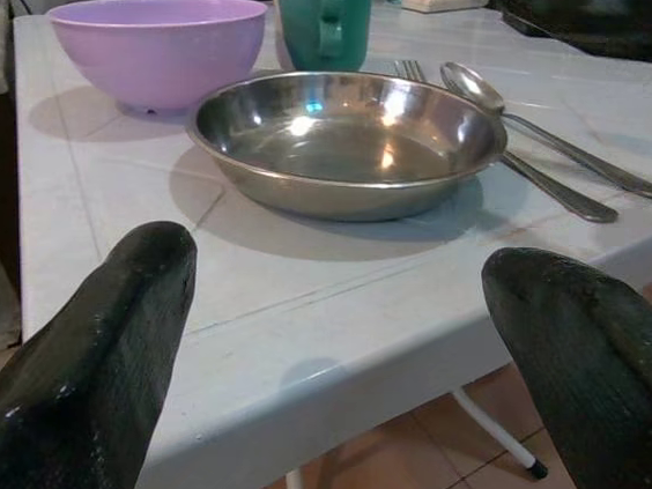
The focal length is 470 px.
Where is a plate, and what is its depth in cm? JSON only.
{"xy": [345, 142], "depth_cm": 26.7}
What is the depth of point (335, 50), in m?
0.332
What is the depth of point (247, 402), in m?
0.132
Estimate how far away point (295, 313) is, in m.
0.163
